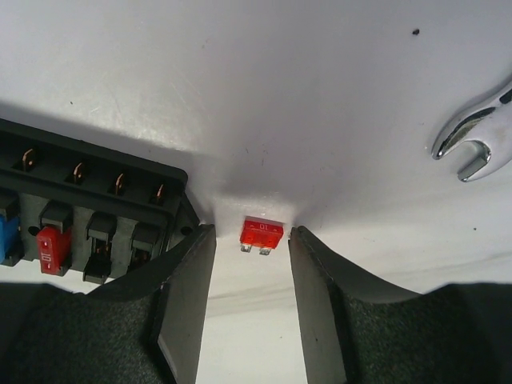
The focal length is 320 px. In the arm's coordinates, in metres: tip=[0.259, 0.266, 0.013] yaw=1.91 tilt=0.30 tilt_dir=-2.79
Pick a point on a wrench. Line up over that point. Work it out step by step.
Wrench: pixel (484, 124)
Where the gripper would land: (246, 232)
Gap right in the picture ≈ 0.092 m
Gap up in the picture ≈ 0.053 m
Picture right, in the arm's axes = (cos(yaw), sin(yaw)) = (cos(1.91), sin(1.91)) = (-0.333, 0.943)
Picture up, in the arm's axes = (-sin(yaw), cos(yaw)) = (-0.943, -0.333)
Move = gap right * picture right + gap up * picture up = 0.092 * (-0.333, 0.943) + 0.053 * (-0.943, -0.333) = (-0.081, 0.069) m
Target = tip + move = (0.259, 0.266) + (-0.081, 0.069) = (0.178, 0.335) m
Distance to move = sqrt((-0.081)^2 + 0.069^2) = 0.106 m
Already lined up (within 0.02 m)? 0.106 >= 0.02, so no
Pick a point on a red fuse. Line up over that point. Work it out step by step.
Red fuse: pixel (262, 235)
Where the gripper would land: (246, 232)
Gap right in the picture ≈ 0.007 m
Gap up in the picture ≈ -0.002 m
Picture right, in the arm's axes = (cos(yaw), sin(yaw)) = (cos(1.91), sin(1.91)) = (-0.333, 0.943)
Picture up, in the arm's axes = (-sin(yaw), cos(yaw)) = (-0.943, -0.333)
Move = gap right * picture right + gap up * picture up = 0.007 * (-0.333, 0.943) + (-0.002) * (-0.943, -0.333) = (0.000, 0.007) m
Target = tip + move = (0.259, 0.266) + (0.000, 0.007) = (0.259, 0.273) m
Distance to move = sqrt(0.000^2 + 0.007^2) = 0.007 m
Already lined up (within 0.02 m)? 0.007 < 0.02, so yes
